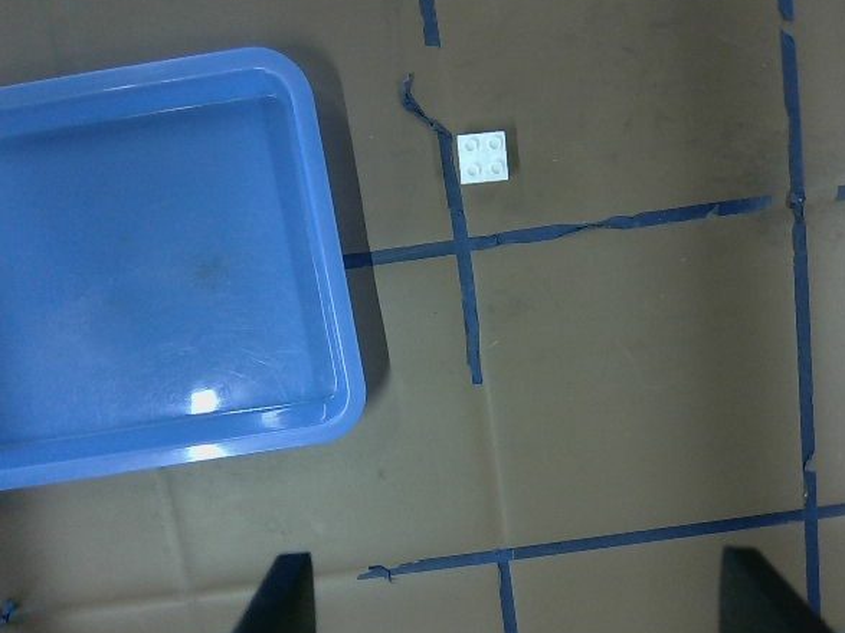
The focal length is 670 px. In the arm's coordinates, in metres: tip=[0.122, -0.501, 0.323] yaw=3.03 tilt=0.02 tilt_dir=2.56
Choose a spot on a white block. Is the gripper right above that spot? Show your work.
White block: at (481, 151)
Spot straight below the gripper: (478, 355)
Gap right in the picture ≈ 0.005 m
Gap up in the picture ≈ 0.140 m
Picture right, in the arm's axes = (cos(yaw), sin(yaw)) = (cos(3.03), sin(3.03)) = (-0.994, 0.111)
Picture up, in the arm's axes = (-sin(yaw), cos(yaw)) = (-0.111, -0.994)
Move = gap right × picture right + gap up × picture up = 0.005 × (-0.994, 0.111) + 0.140 × (-0.111, -0.994) = (-0.021, -0.139) m
Goal = tip + move = (0.122, -0.501) + (-0.021, -0.139) = (0.101, -0.640) m
Length of the move = √((-0.021)² + (-0.139)²) = 0.141 m
Lined up (within 0.02 m)? 0.141 ≥ 0.02, so no
